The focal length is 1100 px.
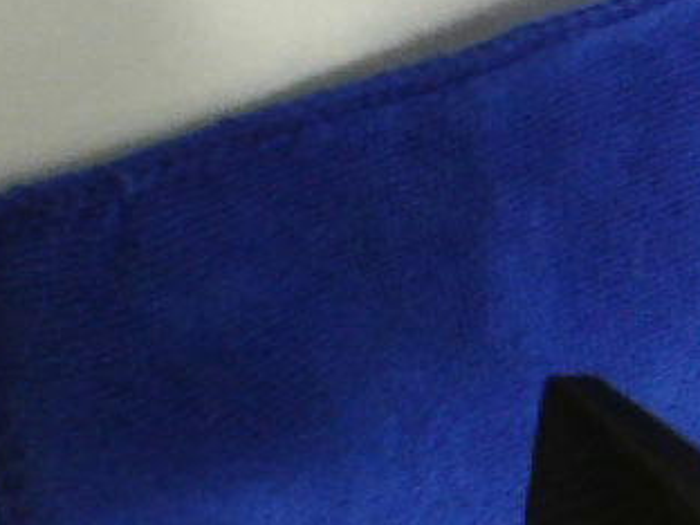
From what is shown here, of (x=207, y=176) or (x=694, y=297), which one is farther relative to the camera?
(x=694, y=297)

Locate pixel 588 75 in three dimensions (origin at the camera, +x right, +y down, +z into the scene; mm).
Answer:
(30, -24, 143)

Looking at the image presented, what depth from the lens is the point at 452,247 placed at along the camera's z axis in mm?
143

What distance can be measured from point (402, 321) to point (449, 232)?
0.013 meters

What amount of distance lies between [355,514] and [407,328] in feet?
0.084

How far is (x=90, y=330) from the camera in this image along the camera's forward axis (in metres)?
0.127

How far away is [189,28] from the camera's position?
0.402 feet

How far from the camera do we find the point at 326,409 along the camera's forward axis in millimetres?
142

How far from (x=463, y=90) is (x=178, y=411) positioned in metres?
0.052

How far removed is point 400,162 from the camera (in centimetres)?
13.6

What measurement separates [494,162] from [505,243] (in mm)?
11

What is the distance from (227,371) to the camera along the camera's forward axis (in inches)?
5.32

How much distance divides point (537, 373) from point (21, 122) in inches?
2.99

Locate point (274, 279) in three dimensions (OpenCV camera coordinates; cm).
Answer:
(-0.9, 0.2, 13.4)

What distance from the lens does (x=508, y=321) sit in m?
0.149

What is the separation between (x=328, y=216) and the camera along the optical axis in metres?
0.135

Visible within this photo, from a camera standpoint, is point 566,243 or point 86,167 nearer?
point 86,167

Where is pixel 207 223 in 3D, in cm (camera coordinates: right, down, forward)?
(-1.7, -0.5, 12.9)

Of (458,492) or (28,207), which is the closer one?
(28,207)

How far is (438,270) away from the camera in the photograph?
143mm
